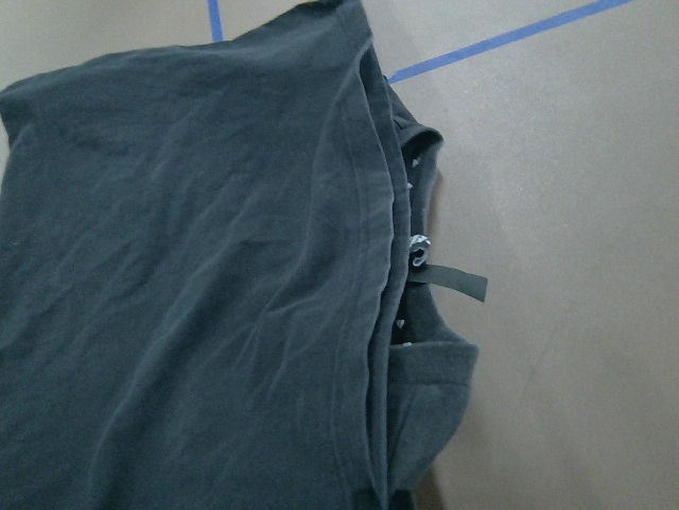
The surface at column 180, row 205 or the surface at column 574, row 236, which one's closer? I'd say the surface at column 574, row 236.
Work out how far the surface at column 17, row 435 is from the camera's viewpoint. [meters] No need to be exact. Looks like 0.32 m.
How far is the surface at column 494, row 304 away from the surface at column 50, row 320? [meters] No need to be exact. About 0.31 m, straight-line.
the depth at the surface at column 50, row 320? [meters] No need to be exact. The camera is 0.36 m from the surface at column 50, row 320.
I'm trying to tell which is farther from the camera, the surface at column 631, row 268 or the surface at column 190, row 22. The surface at column 190, row 22 is the farther one.
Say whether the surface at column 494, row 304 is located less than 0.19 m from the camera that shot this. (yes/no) no
